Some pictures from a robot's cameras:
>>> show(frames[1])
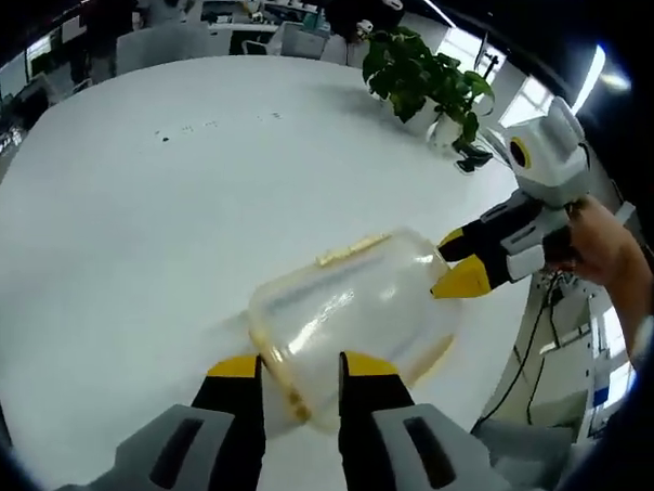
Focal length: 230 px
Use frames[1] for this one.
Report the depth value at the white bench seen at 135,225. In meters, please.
0.185 meters or so.
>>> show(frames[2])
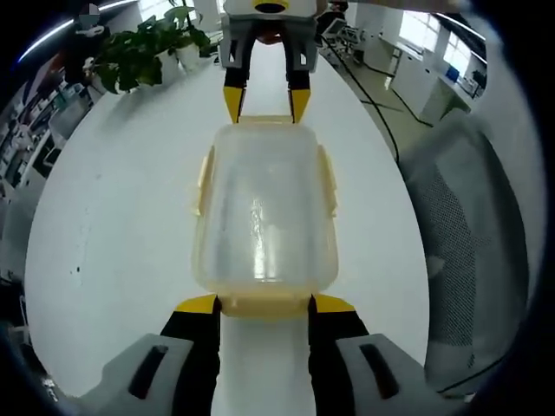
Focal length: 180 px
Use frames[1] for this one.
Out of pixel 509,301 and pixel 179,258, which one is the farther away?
The farther one is pixel 509,301.
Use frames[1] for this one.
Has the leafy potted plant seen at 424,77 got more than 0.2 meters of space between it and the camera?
Yes
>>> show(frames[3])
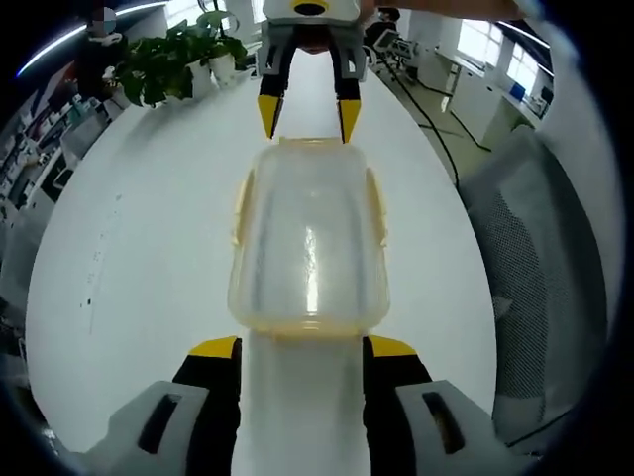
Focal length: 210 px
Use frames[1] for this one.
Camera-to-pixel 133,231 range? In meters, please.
It's roughly 0.180 meters from the lens.
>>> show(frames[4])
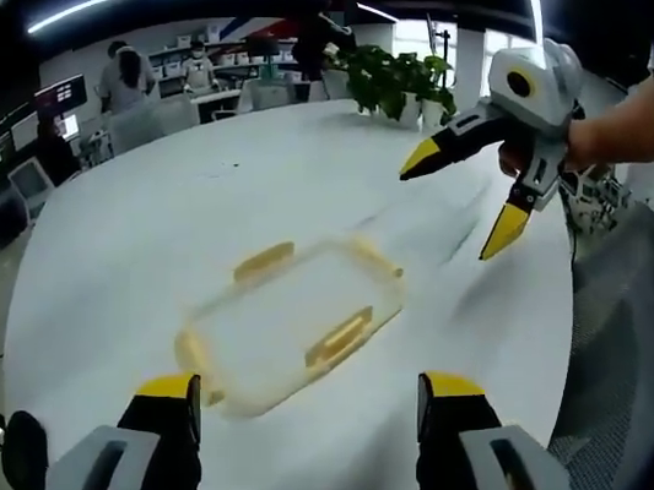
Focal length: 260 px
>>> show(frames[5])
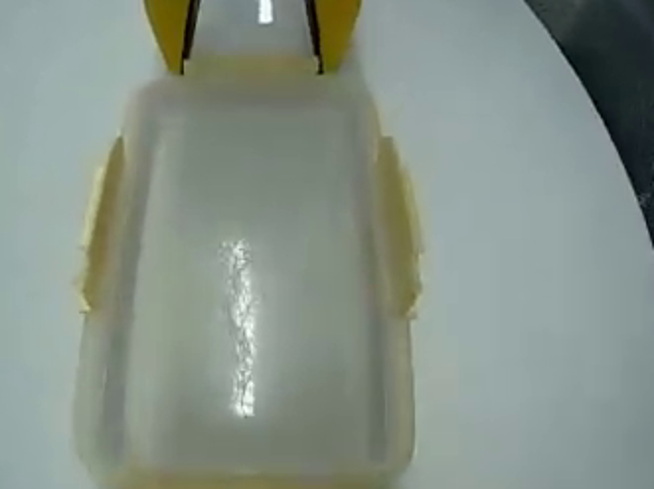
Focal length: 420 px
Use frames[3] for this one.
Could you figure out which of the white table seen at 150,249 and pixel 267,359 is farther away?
The white table seen at 150,249 is deeper.
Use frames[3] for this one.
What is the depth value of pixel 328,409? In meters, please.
Approximately 0.146 meters.
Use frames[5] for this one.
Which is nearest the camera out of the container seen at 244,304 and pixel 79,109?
The container seen at 244,304, by the look of it.
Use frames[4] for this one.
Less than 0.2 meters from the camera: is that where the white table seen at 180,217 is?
No
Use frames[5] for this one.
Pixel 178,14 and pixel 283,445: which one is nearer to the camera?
Pixel 283,445, by the look of it.
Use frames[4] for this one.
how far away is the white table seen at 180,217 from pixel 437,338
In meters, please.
0.342 meters
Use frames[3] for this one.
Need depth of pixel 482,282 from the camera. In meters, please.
About 0.193 meters from the camera.
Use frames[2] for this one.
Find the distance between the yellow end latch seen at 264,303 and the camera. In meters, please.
I'd say 0.103 meters.
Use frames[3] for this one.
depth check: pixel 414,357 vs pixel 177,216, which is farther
Looks like pixel 177,216.
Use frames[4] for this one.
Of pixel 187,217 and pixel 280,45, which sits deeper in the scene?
Pixel 280,45 is further.
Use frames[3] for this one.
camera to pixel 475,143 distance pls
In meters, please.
Close to 1.465 meters.
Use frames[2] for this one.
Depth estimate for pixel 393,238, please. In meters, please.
Around 0.204 meters.
